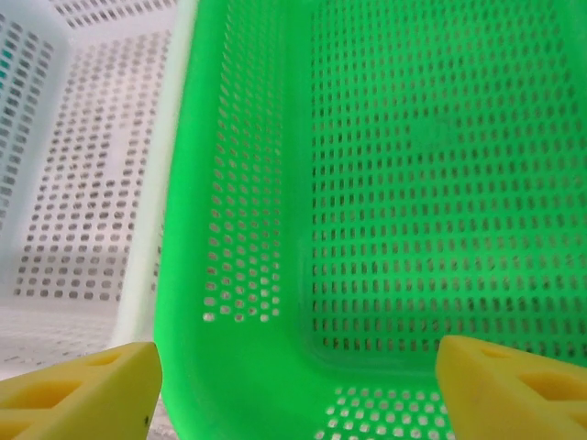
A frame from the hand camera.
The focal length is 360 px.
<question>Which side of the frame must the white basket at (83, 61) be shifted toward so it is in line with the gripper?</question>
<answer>right</answer>
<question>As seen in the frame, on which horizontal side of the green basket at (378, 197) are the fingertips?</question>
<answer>left</answer>
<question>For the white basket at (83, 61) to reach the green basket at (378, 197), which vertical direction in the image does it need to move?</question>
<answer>down</answer>
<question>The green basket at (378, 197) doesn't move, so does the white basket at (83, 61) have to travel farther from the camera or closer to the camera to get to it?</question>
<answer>closer</answer>
